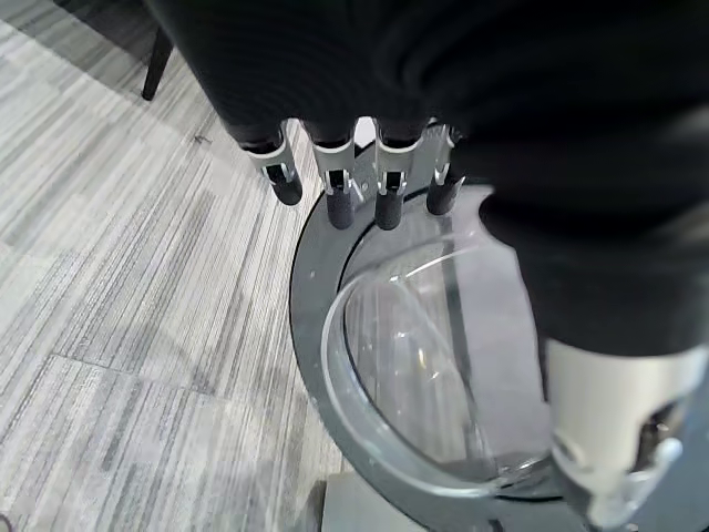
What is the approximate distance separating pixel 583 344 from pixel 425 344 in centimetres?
25.0

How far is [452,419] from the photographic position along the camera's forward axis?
30.4 centimetres

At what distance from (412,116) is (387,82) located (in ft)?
0.04

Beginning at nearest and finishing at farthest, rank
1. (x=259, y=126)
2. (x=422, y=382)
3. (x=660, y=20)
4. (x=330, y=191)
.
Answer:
(x=660, y=20)
(x=259, y=126)
(x=330, y=191)
(x=422, y=382)

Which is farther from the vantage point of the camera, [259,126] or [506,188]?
[259,126]

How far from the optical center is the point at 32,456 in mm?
355

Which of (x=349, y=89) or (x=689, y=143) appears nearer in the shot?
(x=689, y=143)

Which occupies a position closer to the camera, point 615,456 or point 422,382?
point 615,456

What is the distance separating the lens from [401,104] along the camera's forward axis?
0.243ft

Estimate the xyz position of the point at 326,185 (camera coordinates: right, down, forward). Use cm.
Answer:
(-1.7, -4.7, 15.9)

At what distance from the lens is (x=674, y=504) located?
9.06 inches

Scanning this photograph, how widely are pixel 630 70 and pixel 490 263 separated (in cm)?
23.0

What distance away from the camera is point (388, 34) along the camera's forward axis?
5.5cm

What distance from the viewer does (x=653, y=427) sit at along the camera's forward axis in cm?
6.3

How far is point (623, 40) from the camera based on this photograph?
0.04 metres

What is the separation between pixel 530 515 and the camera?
0.29 metres

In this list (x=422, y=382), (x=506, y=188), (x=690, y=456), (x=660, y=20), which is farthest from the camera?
(x=422, y=382)

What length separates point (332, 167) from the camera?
14.3 centimetres

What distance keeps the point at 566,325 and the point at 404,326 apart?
254mm

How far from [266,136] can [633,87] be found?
87 millimetres

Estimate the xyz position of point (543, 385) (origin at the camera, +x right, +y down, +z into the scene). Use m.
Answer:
(0.038, 0.021, 0.073)

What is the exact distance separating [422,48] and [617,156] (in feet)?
0.11

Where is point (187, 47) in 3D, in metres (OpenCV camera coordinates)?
(-0.032, -0.045, 0.063)
